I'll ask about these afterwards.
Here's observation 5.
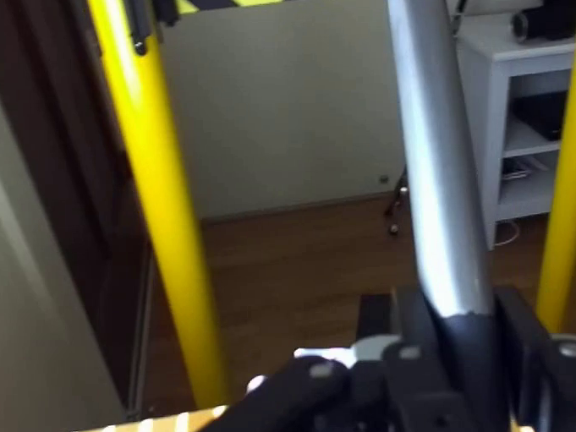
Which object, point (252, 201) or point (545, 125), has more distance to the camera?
point (252, 201)
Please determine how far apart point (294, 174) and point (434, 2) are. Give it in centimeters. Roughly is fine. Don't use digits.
one hundred ninety-eight centimetres
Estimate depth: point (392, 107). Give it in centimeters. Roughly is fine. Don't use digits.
two hundred four centimetres
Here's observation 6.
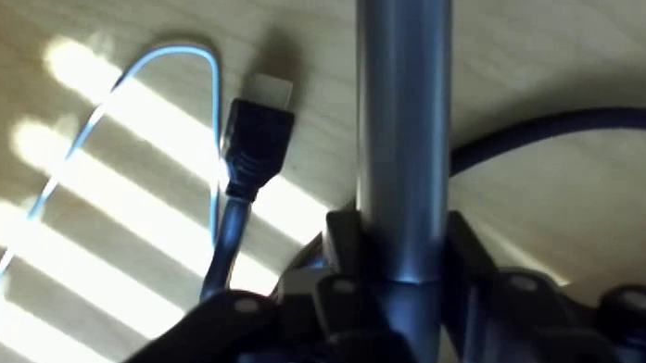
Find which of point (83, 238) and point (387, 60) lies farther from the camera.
point (83, 238)
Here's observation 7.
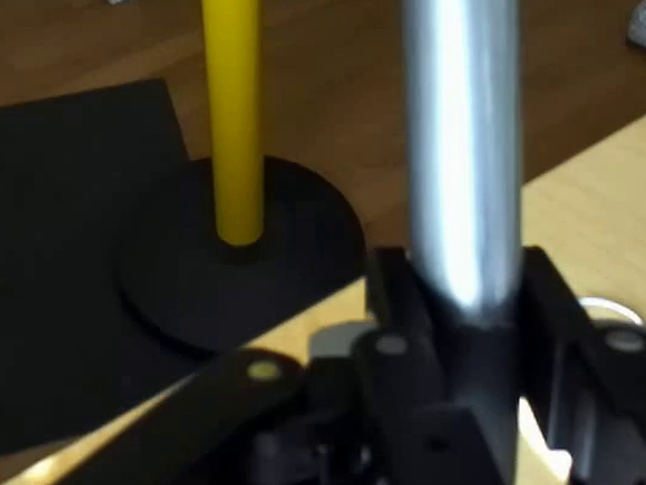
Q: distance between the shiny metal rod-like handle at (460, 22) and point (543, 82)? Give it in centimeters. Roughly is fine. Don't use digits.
one hundred forty-six centimetres
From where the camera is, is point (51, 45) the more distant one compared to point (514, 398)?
yes
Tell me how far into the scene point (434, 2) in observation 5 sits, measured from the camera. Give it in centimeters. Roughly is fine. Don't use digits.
seventeen centimetres
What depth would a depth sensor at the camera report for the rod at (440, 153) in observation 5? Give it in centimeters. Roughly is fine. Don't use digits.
sixteen centimetres
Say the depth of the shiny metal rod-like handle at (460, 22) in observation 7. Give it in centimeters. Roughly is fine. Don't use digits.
fourteen centimetres
